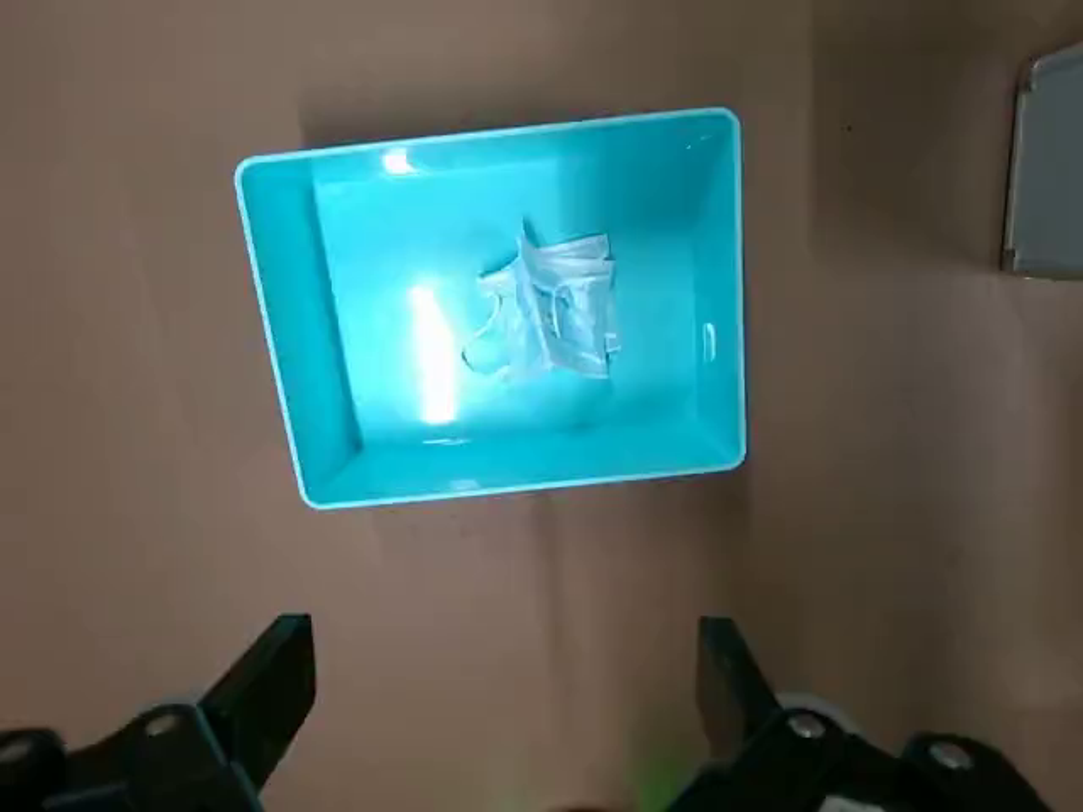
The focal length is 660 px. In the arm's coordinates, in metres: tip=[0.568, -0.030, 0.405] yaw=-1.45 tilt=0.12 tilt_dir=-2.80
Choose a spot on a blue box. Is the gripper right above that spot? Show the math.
Blue box: at (374, 237)
Going straight down, the gripper lands at: (530, 360)
Offset right in the picture ≈ -0.123 m
Offset up in the picture ≈ 0.101 m
Picture right, in the arm's axes = (cos(yaw), sin(yaw)) = (cos(-1.45), sin(-1.45)) = (0.121, -0.993)
Picture up, in the arm's axes = (-sin(yaw), cos(yaw)) = (0.993, 0.121)
Move = offset right × picture right + offset up × picture up = -0.123 × (0.121, -0.993) + 0.101 × (0.993, 0.121) = (0.085, 0.134) m
Goal = tip + move = (0.568, -0.030) + (0.085, 0.134) = (0.653, 0.104) m
Distance to move = √(0.085² + 0.134²) = 0.159 m
Lined up (within 0.02 m)? 0.159 ≥ 0.02, so no
